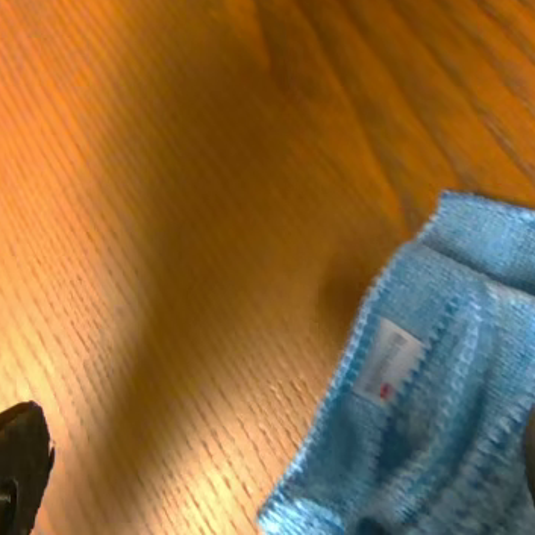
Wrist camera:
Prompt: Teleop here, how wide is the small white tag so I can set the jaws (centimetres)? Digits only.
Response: 1.2

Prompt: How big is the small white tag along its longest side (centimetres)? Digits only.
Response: 2.2

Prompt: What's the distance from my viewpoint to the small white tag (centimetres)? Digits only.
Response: 14.2

